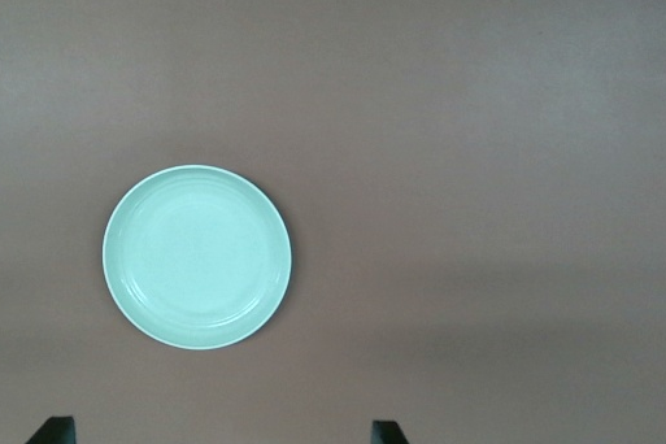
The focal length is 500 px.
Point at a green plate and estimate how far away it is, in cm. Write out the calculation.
Pixel: (196, 246)
Opposite edges: (103, 257), (291, 257)
Apparent span = 291 - 103 = 188 px
Physical span: about 19.9 cm
Distance = focal length * physical span / apparent span = 500 * 19.9 / 188 = 52.9 cm
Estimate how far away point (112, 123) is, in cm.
52.9
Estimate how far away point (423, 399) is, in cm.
57.8
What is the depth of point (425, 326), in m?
0.56
